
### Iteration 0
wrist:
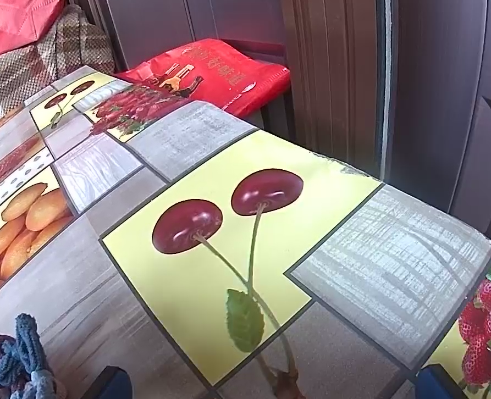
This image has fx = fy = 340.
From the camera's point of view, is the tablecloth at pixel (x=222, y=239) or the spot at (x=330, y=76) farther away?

Looks like the spot at (x=330, y=76).

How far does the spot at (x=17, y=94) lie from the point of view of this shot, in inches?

About 22 inches from the camera.


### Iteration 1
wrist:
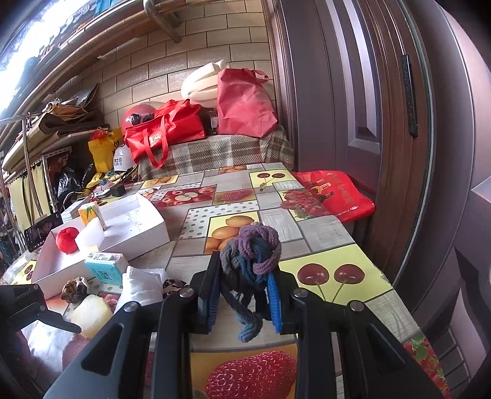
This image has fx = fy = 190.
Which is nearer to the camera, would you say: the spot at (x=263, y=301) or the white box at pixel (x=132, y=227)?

The spot at (x=263, y=301) sits closer.

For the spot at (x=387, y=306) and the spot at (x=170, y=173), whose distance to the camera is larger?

I'd go with the spot at (x=170, y=173).


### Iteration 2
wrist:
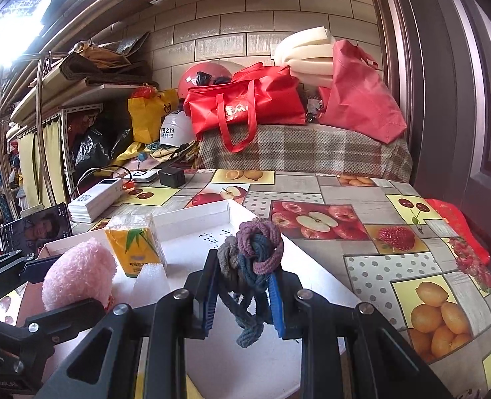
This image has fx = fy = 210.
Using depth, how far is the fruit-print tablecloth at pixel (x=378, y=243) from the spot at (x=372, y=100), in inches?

approx 18 inches

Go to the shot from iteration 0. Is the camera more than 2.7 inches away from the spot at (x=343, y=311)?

Yes


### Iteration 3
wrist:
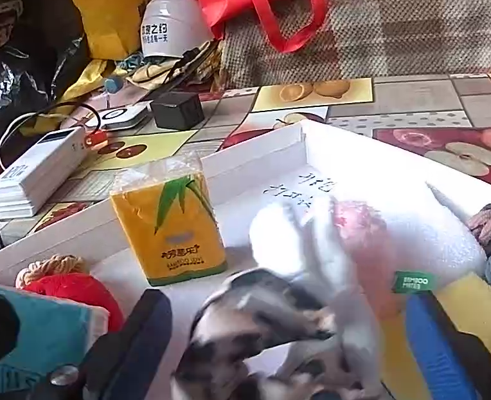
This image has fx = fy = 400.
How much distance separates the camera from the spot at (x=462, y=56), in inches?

Around 21 inches.

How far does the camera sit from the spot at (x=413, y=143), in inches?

Maybe 13 inches.

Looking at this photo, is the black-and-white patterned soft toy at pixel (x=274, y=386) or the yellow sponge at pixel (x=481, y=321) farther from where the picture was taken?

The more distant is the yellow sponge.

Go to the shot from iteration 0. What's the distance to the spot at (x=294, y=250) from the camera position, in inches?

6 inches from the camera.

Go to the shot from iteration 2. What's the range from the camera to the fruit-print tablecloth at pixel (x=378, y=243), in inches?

It's 10 inches away.

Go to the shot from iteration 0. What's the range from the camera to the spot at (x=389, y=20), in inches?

I'd estimate 9 inches.

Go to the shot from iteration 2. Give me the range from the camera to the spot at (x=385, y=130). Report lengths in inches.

Maybe 19 inches.

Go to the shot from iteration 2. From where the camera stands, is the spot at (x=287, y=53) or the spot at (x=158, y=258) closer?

The spot at (x=158, y=258), by the look of it.

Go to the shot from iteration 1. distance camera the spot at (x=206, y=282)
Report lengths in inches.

3 inches from the camera.

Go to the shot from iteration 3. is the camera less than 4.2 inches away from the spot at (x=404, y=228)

No

